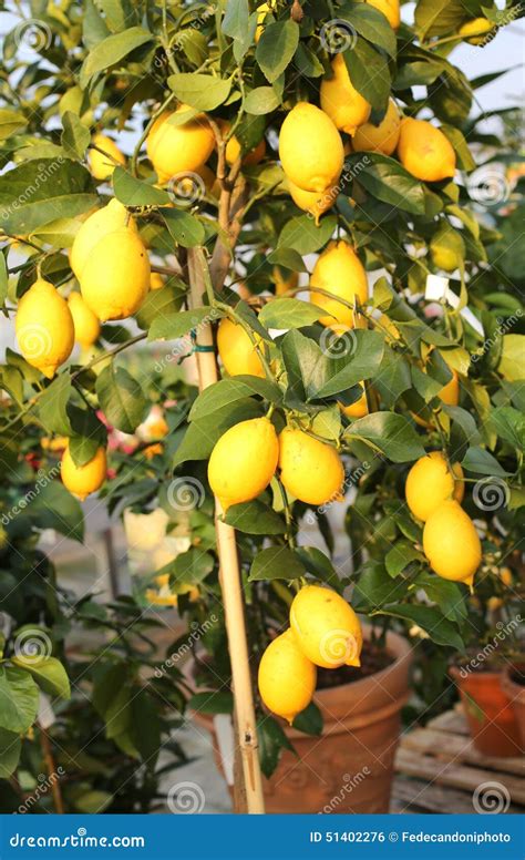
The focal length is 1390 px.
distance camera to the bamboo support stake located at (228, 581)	1.23 meters.
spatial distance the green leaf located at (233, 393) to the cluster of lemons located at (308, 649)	0.22 meters.
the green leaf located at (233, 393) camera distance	1.07 meters.
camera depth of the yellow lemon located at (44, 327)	1.16 meters.
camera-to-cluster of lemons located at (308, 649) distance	1.12 meters.
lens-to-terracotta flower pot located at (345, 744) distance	1.80 meters.
